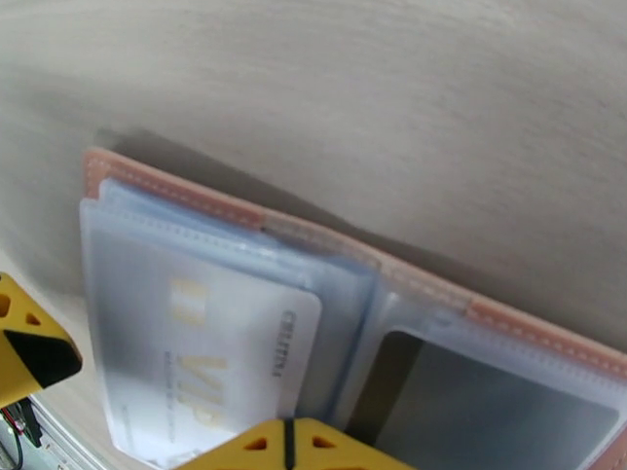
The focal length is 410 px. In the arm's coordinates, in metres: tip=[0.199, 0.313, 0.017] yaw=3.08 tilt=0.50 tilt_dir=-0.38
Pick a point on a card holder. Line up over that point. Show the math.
Card holder: pixel (477, 356)
Spot straight below the gripper: (318, 421)
Error right in the picture ≈ 0.034 m
Error up in the picture ≈ 0.033 m
Picture right, in the arm's axes = (cos(yaw), sin(yaw)) = (cos(3.08), sin(3.08)) = (-0.998, 0.062)
Picture up, in the arm's axes = (-sin(yaw), cos(yaw)) = (-0.062, -0.998)
Move = error right × picture right + error up × picture up = 0.034 × (-0.998, 0.062) + 0.033 × (-0.062, -0.998) = (-0.036, -0.031) m
Goal = tip + move = (0.199, 0.313) + (-0.036, -0.031) = (0.163, 0.282) m
Length of the move = √((-0.036)² + (-0.031)²) = 0.048 m
Lined up already (within 0.02 m)? 0.048 ≥ 0.02, so no
